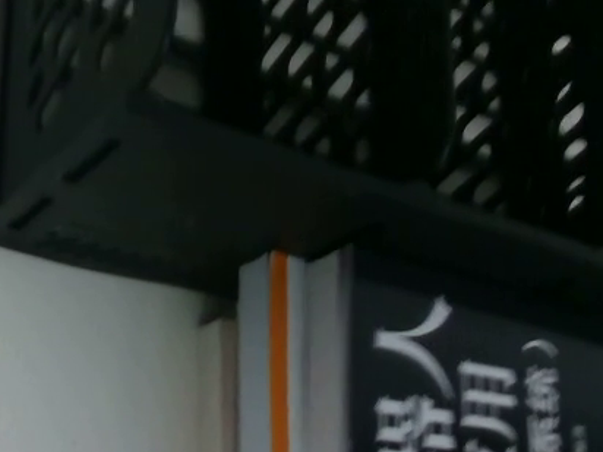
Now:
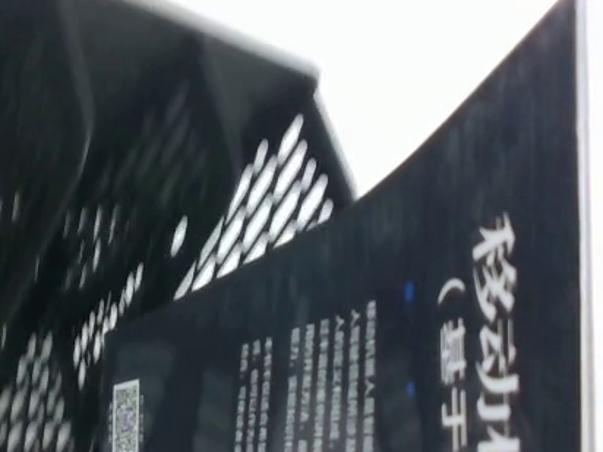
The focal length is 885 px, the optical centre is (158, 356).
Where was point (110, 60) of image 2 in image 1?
out of view
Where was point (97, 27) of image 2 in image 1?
out of view
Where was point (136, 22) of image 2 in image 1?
out of view
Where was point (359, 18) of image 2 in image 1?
out of view
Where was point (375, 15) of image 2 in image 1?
out of view
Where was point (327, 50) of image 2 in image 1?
out of view
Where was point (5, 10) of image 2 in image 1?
out of view
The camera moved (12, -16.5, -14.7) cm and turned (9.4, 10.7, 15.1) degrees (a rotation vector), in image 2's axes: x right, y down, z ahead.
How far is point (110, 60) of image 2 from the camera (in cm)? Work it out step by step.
Match in image 1: out of view, so can't triangulate
Estimated depth ~ 46.1 cm
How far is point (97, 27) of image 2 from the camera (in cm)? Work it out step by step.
Match in image 1: out of view, so can't triangulate
Estimated depth ~ 43.8 cm
